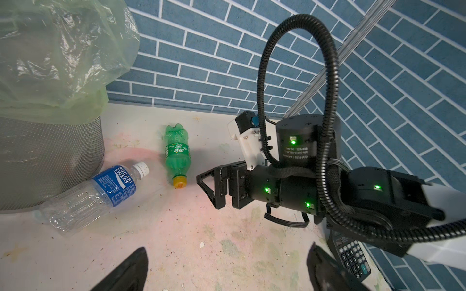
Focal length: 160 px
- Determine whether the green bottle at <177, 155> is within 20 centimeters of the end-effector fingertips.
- no
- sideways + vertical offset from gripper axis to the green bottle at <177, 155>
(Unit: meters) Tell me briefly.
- Move the gripper 0.11 meters left and 0.08 meters down.
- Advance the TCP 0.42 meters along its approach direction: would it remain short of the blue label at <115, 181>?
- no
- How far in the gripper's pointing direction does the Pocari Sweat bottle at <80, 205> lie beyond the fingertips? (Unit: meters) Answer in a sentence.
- Measured along the approach axis, the fingertips are short of the Pocari Sweat bottle at <80, 205> by 0.14 meters.
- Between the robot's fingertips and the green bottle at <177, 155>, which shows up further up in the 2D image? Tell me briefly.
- The green bottle at <177, 155> is further up in the 2D image.
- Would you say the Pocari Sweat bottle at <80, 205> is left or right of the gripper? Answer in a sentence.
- In this image, the Pocari Sweat bottle at <80, 205> sits on the gripper's left.
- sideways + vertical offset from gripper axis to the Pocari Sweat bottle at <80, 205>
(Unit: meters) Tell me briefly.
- Move 0.23 meters left and 0.09 meters down.
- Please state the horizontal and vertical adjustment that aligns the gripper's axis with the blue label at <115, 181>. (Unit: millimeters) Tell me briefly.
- You'd move 198 millimeters left and 78 millimeters down.
